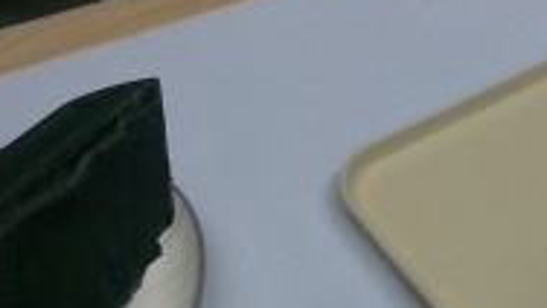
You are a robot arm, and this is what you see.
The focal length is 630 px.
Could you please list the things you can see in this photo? A dark, rough-edged object, a pale round-edged dish, a beige tray and a light-coloured table surface are in view.
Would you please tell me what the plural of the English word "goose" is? Geese
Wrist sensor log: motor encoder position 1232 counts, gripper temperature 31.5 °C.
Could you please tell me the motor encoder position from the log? 1232 counts
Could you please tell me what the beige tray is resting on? The beige tray is on the pale tabletop.
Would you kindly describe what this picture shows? It is a slightly blurry close view of a pale tabletop, with a dark jagged-edged item at the left and a beige tray with a raised rim at the right.
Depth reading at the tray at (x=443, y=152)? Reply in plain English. I'd estimate 13.9 inches.
